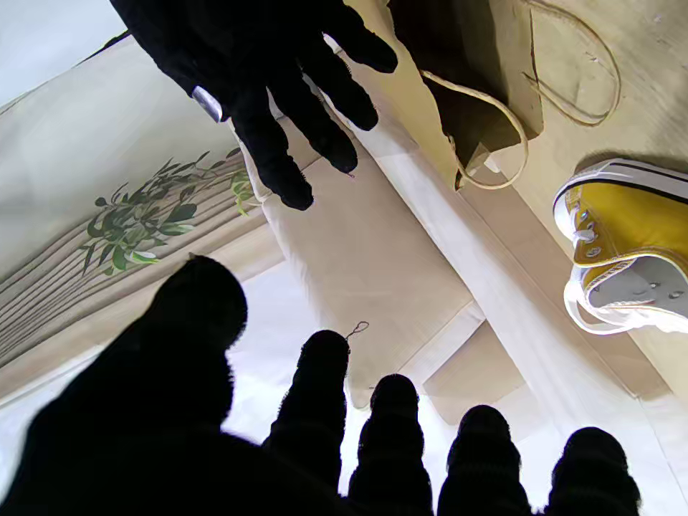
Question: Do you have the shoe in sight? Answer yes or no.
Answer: yes

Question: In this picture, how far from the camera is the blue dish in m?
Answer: not in the image

